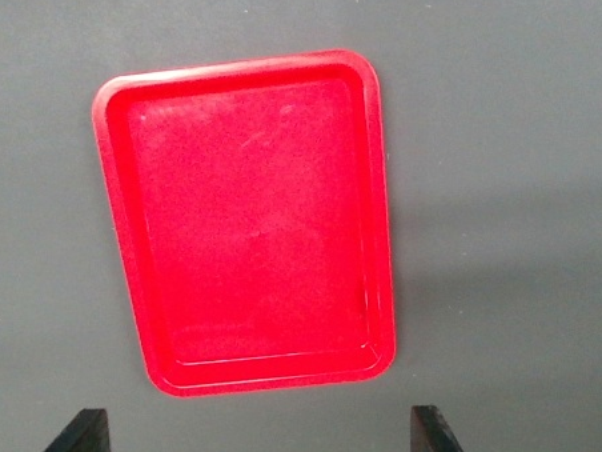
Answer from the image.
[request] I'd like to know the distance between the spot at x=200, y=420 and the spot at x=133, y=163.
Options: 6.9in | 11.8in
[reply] 11.8in
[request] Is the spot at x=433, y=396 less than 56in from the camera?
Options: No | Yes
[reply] Yes
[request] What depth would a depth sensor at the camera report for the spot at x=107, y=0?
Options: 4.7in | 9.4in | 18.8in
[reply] 18.8in
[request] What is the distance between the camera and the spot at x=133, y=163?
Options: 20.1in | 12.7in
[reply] 20.1in
